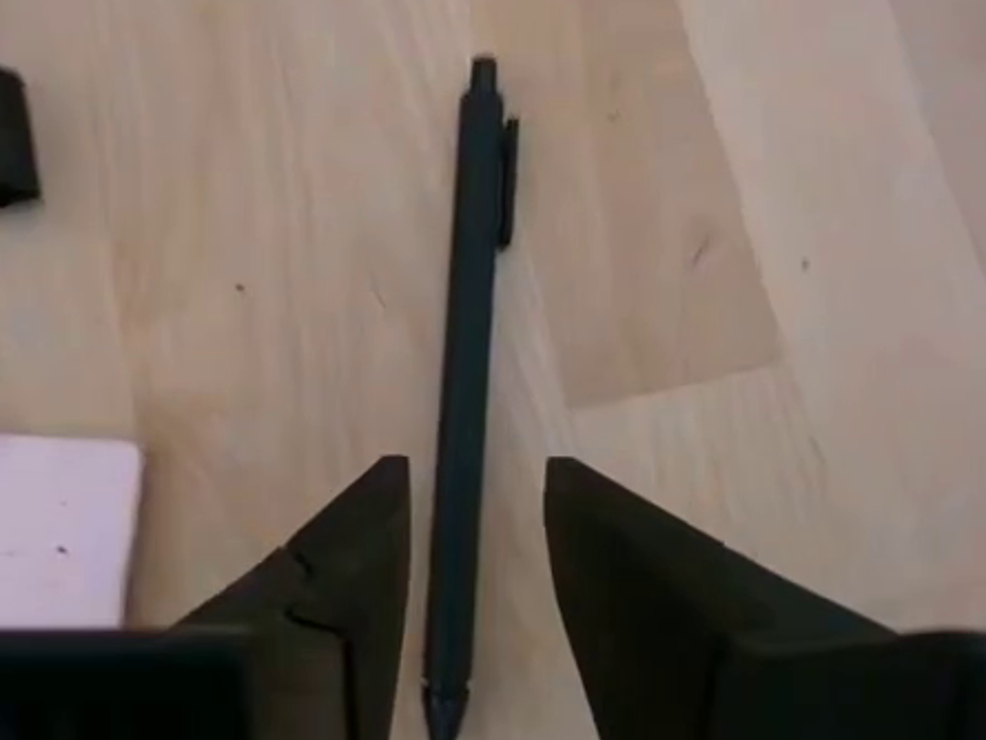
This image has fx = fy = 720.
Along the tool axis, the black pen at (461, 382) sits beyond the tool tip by 41 mm.
